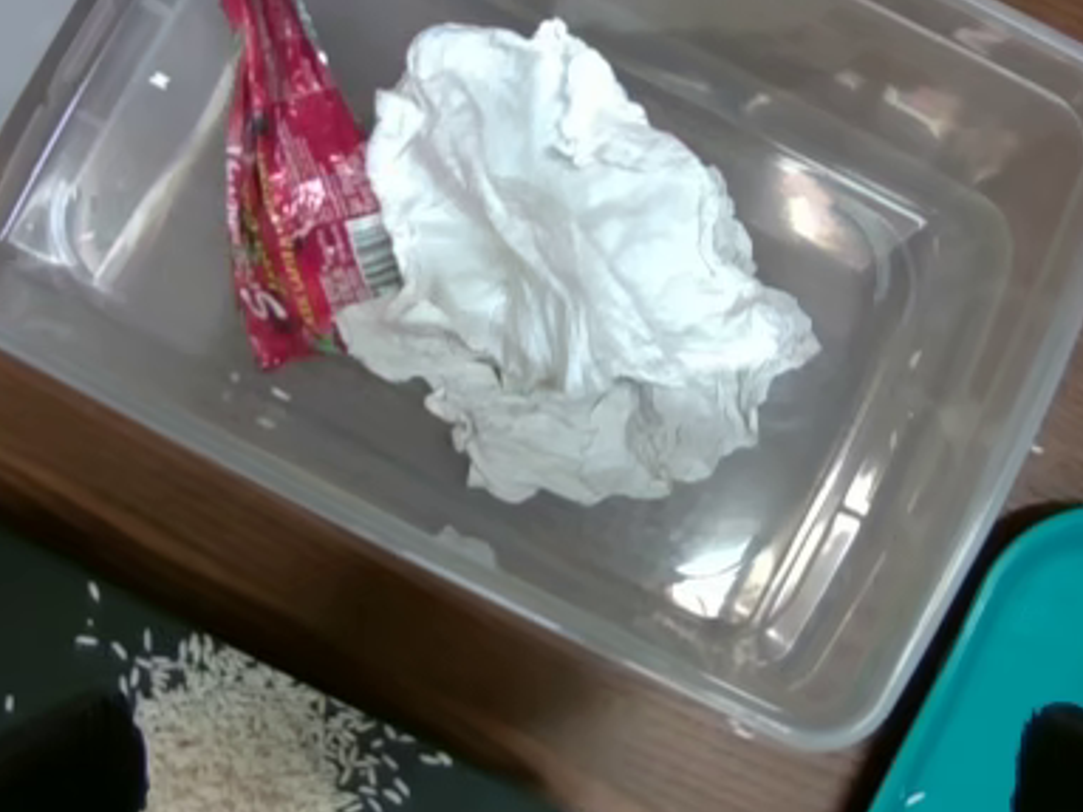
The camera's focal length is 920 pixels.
Q1. What would a ruler say the crumpled white tissue at 566,273 is, lengthwise?
A1. 16.3 cm

Q2. Would the crumpled white tissue at 566,273 make it through a 9 cm-wide passage? Return a boolean.
A2. False

Q3. What distance separates the red wrapper at 287,159 from the bin at 951,188?
A3. 22.9 cm

